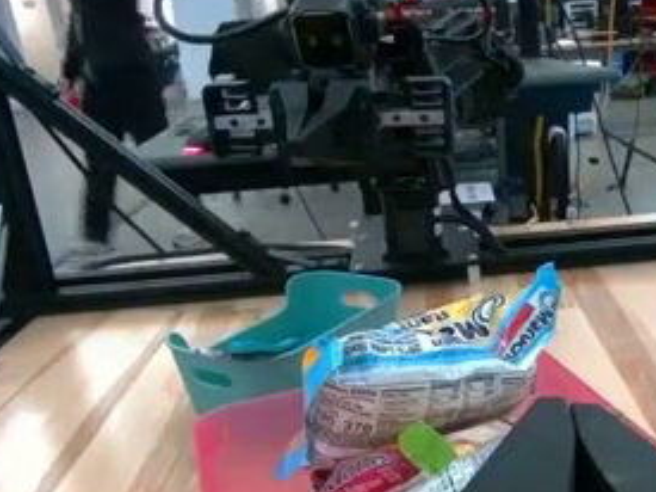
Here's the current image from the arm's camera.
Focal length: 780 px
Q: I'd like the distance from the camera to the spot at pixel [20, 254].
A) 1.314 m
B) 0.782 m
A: B) 0.782 m
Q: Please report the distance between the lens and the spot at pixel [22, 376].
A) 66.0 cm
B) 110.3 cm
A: A) 66.0 cm
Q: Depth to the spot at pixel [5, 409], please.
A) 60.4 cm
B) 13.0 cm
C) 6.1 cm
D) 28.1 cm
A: A) 60.4 cm
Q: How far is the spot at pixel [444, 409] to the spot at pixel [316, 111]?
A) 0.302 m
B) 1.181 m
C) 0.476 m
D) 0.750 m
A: A) 0.302 m
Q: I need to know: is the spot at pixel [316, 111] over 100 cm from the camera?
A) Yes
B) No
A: B) No
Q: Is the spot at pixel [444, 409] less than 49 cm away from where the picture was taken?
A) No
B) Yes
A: B) Yes
